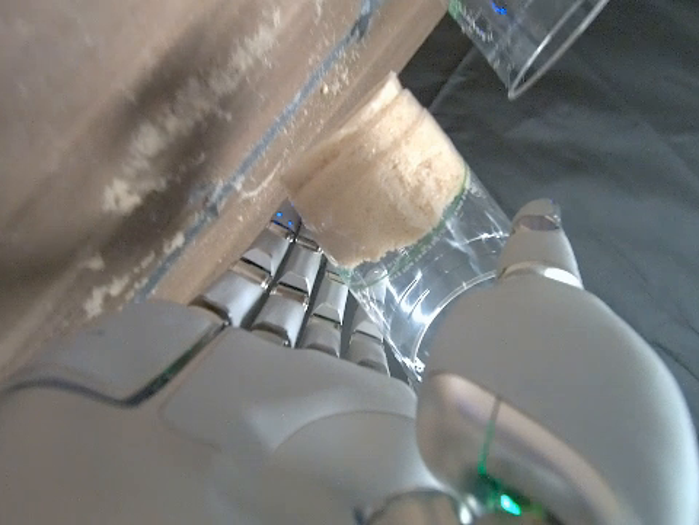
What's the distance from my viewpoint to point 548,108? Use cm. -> 56.8 centimeters
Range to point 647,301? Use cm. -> 57.4 centimeters
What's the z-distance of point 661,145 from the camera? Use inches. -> 23.3 inches
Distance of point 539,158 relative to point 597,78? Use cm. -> 18.7 centimeters
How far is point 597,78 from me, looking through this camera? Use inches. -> 23.0 inches
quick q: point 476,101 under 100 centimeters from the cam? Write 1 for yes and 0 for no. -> 1
